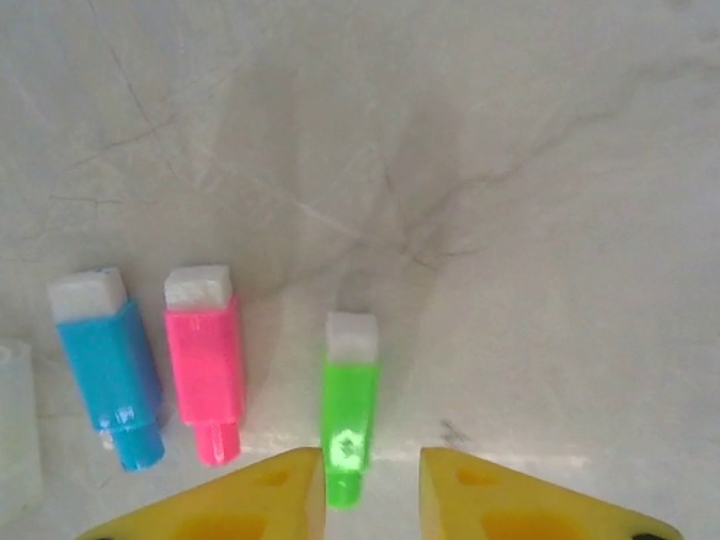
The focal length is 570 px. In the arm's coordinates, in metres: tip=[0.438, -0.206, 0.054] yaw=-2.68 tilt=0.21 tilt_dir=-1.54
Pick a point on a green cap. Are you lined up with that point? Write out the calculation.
Green cap: at (349, 408)
Going straight down, the gripper lands at: (363, 413)
Gap right in the picture ≈ -0.003 m
Gap up in the picture ≈ 0.001 m
Picture right, in the arm's axes = (cos(yaw), sin(yaw)) = (cos(-2.68), sin(-2.68)) = (-0.895, -0.445)
Picture up, in the arm's axes = (-sin(yaw), cos(yaw)) = (0.445, -0.895)
Move = gap right × picture right + gap up × picture up = -0.003 × (-0.895, -0.445) + 0.001 × (0.445, -0.895) = (0.003, 0.000) m
Goal = tip + move = (0.438, -0.206) + (0.003, 0.000) = (0.441, -0.206) m
Distance to move = √(0.003² + 0.000²) = 0.003 m
Lined up (within 0.02 m)? 0.003 < 0.02, so yes
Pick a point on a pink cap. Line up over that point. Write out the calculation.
Pink cap: at (205, 377)
Going straight down, the gripper lands at: (363, 413)
Gap right in the picture ≈ -0.030 m
Gap up in the picture ≈ 0.008 m
Picture right, in the arm's axes = (cos(yaw), sin(yaw)) = (cos(-2.68), sin(-2.68)) = (-0.895, -0.445)
Picture up, in the arm's axes = (-sin(yaw), cos(yaw)) = (0.445, -0.895)
Move = gap right × picture right + gap up × picture up = -0.030 × (-0.895, -0.445) + 0.008 × (0.445, -0.895) = (0.030, 0.006) m
Goal = tip + move = (0.438, -0.206) + (0.030, 0.006) = (0.468, -0.200) m
Distance to move = √(0.030² + 0.006²) = 0.031 m
Lined up to begin with (within 0.02 m)? 0.031 ≥ 0.02, so no
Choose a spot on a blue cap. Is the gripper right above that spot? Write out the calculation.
Blue cap: at (108, 367)
Going straight down, the gripper lands at: (363, 413)
Gap right in the picture ≈ -0.048 m
Gap up in the picture ≈ 0.011 m
Picture right, in the arm's axes = (cos(yaw), sin(yaw)) = (cos(-2.68), sin(-2.68)) = (-0.895, -0.445)
Picture up, in the arm's axes = (-sin(yaw), cos(yaw)) = (0.445, -0.895)
Move = gap right × picture right + gap up × picture up = -0.048 × (-0.895, -0.445) + 0.011 × (0.445, -0.895) = (0.048, 0.012) m
Goal = tip + move = (0.438, -0.206) + (0.048, 0.012) = (0.486, -0.194) m
Distance to move = √(0.048² + 0.012²) = 0.049 m
Lined up (within 0.02 m)? 0.049 ≥ 0.02, so no
